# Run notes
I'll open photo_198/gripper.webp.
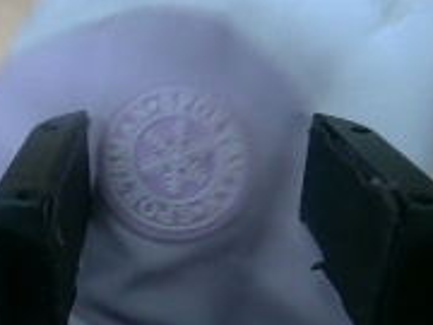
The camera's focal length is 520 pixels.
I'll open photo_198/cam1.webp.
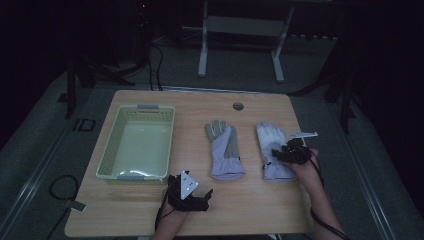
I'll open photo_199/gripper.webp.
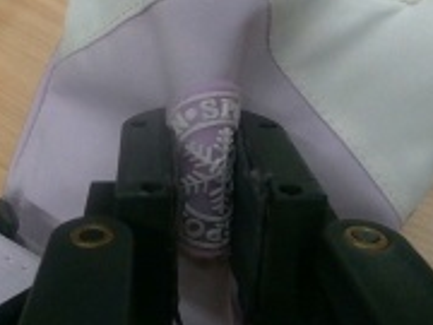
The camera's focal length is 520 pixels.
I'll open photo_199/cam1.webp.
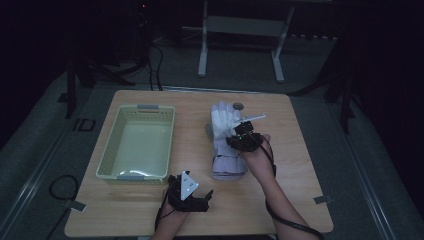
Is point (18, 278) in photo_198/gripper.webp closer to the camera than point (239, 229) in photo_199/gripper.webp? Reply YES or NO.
YES.
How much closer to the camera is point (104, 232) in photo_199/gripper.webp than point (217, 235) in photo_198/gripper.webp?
3.3 centimetres.
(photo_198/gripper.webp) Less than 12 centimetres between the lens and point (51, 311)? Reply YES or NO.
YES.
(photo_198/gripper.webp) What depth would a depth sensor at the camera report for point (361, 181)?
About 8.4 centimetres.
